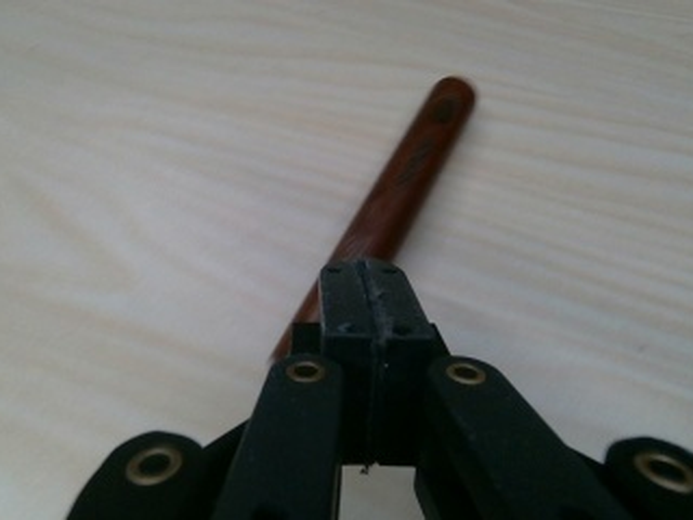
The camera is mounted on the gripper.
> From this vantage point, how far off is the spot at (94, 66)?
Close to 0.20 metres.
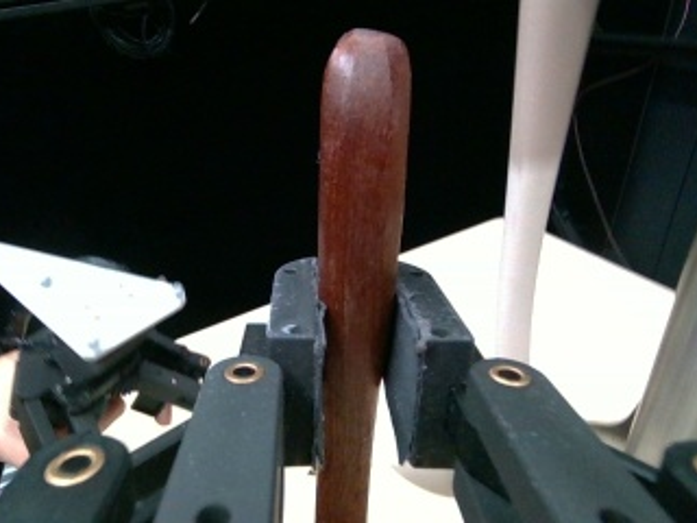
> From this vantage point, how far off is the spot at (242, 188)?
Close to 1.05 metres.
